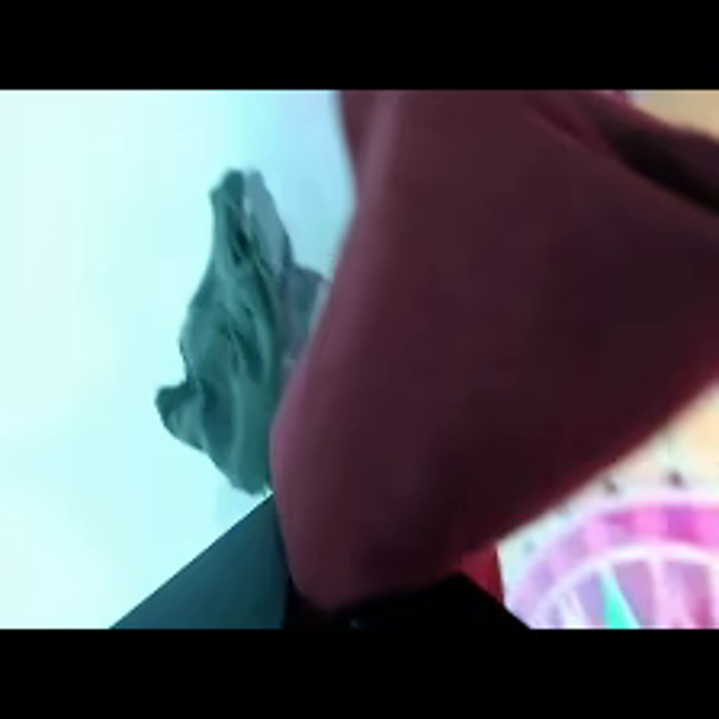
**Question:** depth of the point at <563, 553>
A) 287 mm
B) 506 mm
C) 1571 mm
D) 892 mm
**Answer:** A) 287 mm

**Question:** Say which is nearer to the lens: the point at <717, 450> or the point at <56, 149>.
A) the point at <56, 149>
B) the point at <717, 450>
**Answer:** B) the point at <717, 450>

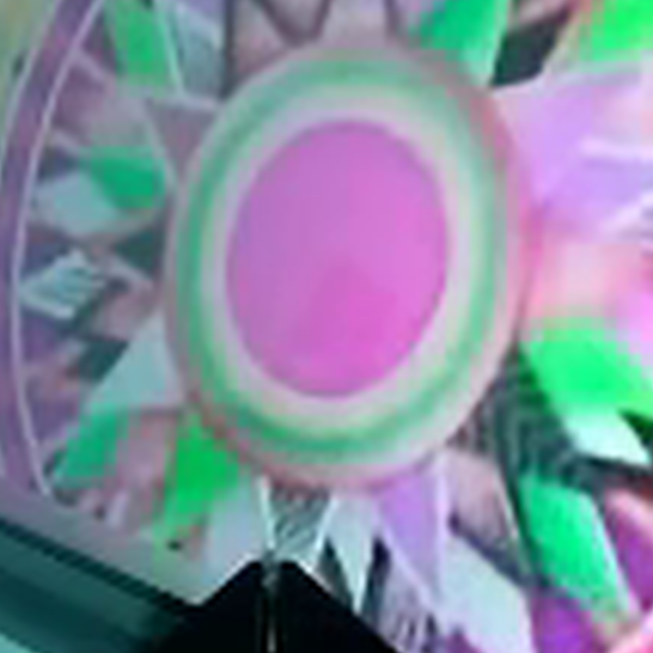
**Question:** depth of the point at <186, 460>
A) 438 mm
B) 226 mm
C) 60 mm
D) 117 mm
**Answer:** A) 438 mm

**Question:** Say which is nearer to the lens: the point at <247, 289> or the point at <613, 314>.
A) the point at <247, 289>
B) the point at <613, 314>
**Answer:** B) the point at <613, 314>

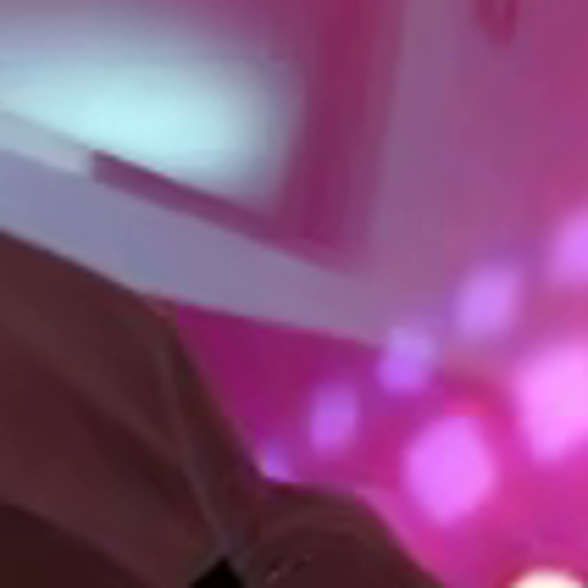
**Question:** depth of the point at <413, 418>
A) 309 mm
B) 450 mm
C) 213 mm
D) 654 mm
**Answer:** A) 309 mm

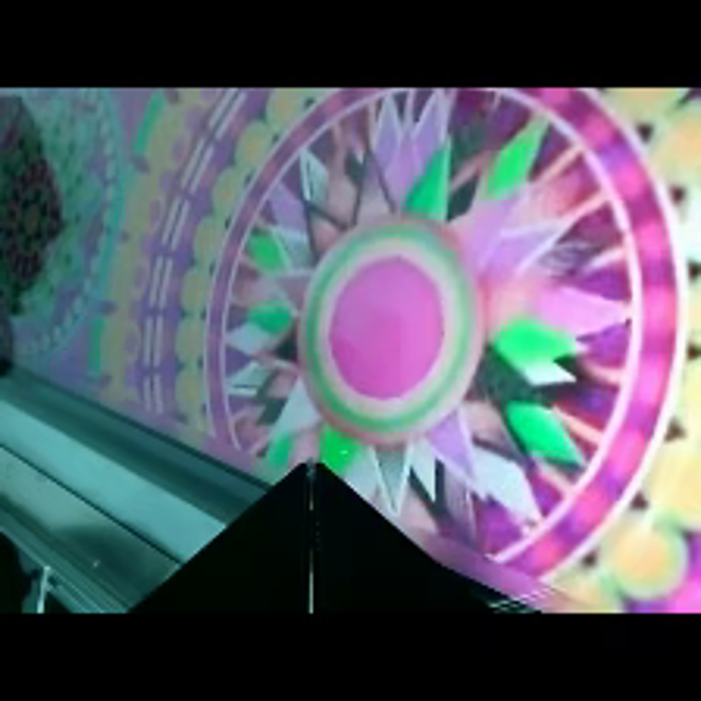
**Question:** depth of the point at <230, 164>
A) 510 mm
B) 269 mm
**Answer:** A) 510 mm

